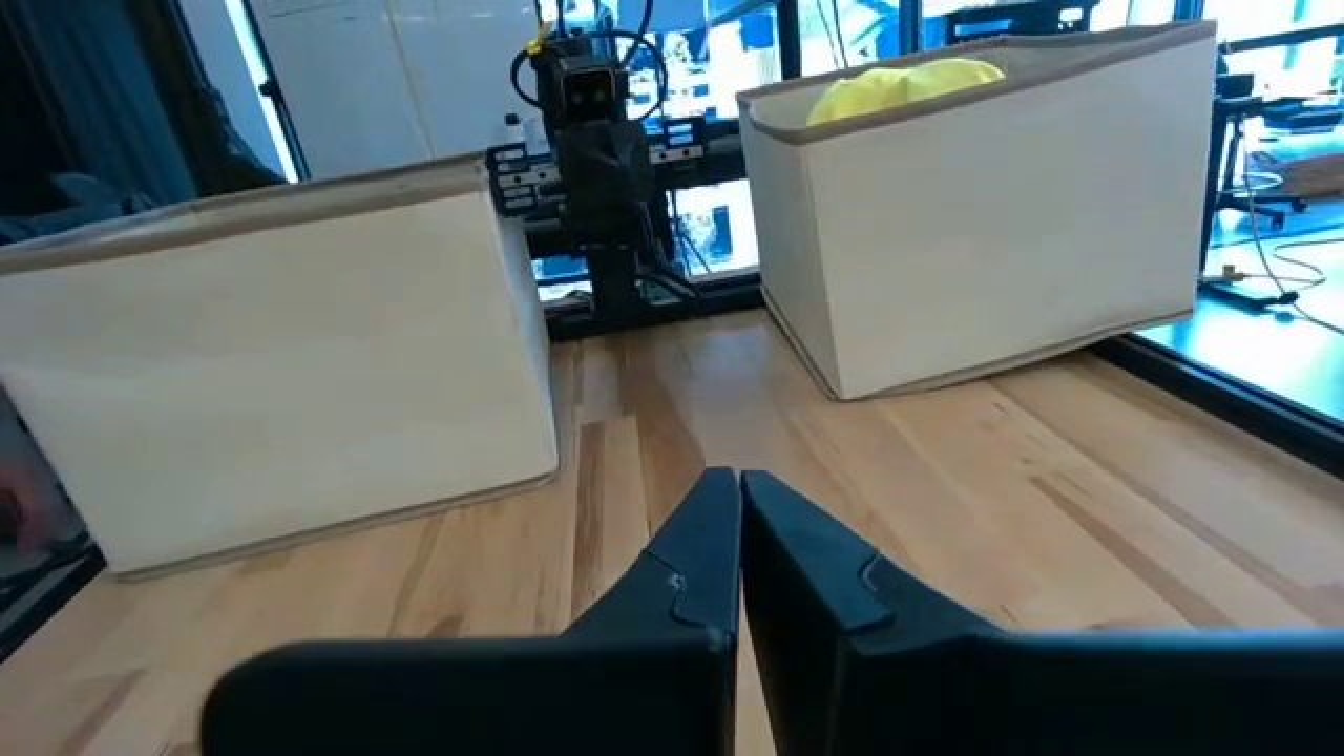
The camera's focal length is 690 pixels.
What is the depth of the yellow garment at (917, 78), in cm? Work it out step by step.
Real size ≈ 13.3 cm
Opposite edges: (815, 105), (984, 62)
Size in pixels = √((984 - 815)² + (105 - 62)²) = 174 px
Depth = focal length · real size / size in pixels = 690 · 13.3 / 174 = 52.7 cm
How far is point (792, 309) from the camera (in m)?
0.618
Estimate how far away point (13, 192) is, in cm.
258.0
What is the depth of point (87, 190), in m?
2.114
